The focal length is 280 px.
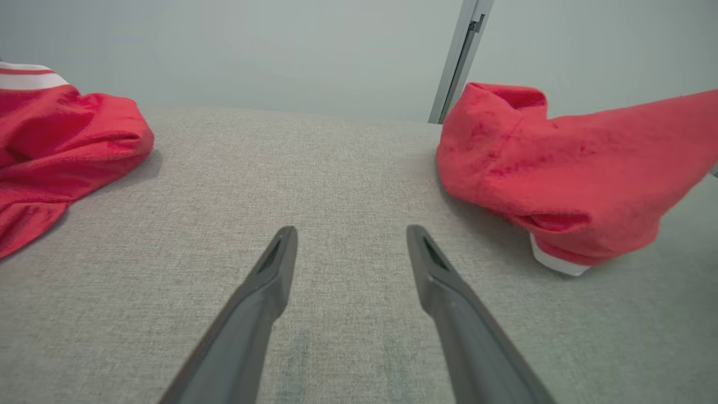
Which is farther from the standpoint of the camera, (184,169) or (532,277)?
(184,169)

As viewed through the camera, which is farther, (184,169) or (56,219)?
(184,169)

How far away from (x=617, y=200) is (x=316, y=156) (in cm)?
23.9

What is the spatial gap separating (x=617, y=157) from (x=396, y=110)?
1.891 ft

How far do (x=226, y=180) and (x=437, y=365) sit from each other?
210mm

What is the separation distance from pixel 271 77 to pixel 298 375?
63.9cm

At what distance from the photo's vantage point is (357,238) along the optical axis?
0.663 ft

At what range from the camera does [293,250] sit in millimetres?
95

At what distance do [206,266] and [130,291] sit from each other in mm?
42

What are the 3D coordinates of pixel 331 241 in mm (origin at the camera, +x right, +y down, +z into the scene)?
(-19, 21, 197)

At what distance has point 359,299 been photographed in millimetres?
167

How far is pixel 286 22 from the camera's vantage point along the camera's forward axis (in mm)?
551

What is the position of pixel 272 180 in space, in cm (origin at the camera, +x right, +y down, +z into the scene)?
(-7.6, -2.8, 24.3)

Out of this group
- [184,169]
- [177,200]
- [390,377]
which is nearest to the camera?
[390,377]

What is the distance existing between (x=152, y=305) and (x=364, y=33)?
0.620 meters

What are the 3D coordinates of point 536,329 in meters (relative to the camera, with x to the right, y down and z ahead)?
(0.110, 0.073, 0.168)

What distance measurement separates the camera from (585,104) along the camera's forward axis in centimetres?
72.6

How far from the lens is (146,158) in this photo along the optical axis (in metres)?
0.251

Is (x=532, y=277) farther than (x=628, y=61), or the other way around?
(x=628, y=61)

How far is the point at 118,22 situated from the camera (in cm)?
51.6

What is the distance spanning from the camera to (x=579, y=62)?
2.142 feet

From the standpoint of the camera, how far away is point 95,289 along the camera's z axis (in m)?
0.153

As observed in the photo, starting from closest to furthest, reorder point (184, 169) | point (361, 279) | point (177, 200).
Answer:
1. point (361, 279)
2. point (177, 200)
3. point (184, 169)
